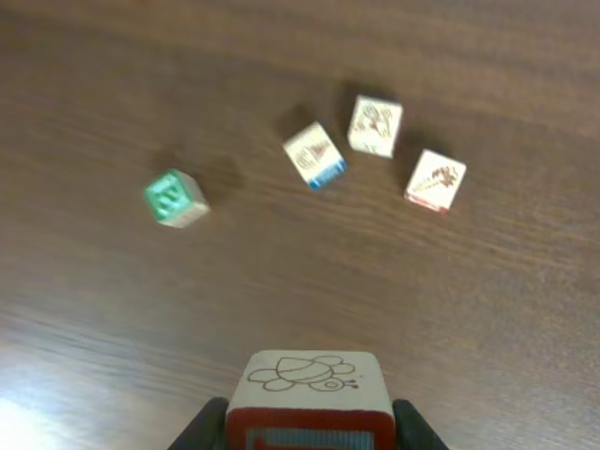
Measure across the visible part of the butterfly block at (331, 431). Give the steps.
Actual size ≈ 2.7 cm
Endpoints: (226, 431), (394, 431)
Apparent size = 394 - 226 = 168 px
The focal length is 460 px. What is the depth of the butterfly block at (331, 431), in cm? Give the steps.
Depth = focal length · actual size / apparent size = 460 · 2.7 / 168 = 7.4 cm
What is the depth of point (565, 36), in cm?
32.4
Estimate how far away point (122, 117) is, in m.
0.375
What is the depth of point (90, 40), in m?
0.381
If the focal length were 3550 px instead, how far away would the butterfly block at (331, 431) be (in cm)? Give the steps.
Depth = focal length · actual size / apparent size = 3550 · 2.7 / 168 = 57.1 cm
